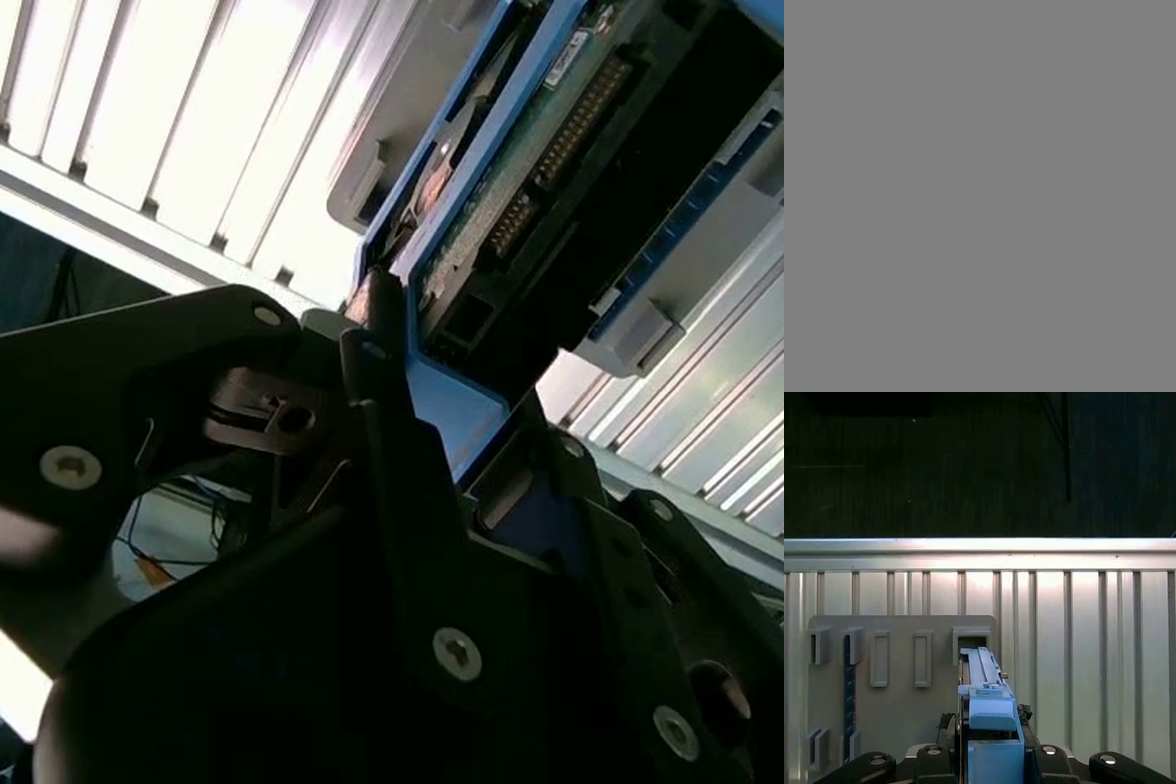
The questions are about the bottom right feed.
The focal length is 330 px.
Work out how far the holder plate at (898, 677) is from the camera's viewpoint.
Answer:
Approximately 34.5cm.
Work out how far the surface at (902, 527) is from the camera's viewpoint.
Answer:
Approximately 117.6cm.
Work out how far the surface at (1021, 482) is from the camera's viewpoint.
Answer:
Approximately 120.2cm.
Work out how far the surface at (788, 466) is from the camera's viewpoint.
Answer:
Approximately 115.6cm.
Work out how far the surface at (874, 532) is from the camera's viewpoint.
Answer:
Approximately 117.0cm.
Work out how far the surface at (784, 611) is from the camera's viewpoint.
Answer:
Approximately 34.9cm.
